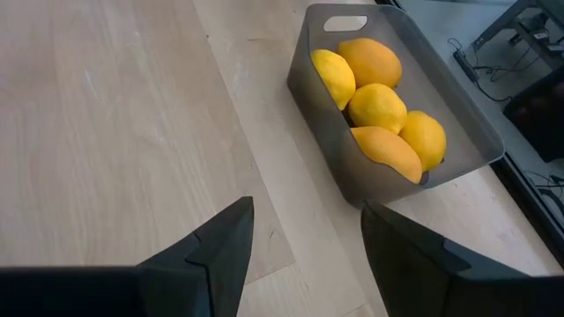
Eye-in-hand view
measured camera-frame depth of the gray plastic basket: 312 millimeters
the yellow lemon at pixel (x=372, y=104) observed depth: 276 millimeters
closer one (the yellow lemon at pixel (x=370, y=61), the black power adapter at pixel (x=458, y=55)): The yellow lemon
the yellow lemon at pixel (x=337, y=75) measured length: 55 millimeters
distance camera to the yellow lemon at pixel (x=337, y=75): 275 millimeters
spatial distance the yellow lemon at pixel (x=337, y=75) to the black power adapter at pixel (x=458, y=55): 2385 millimeters
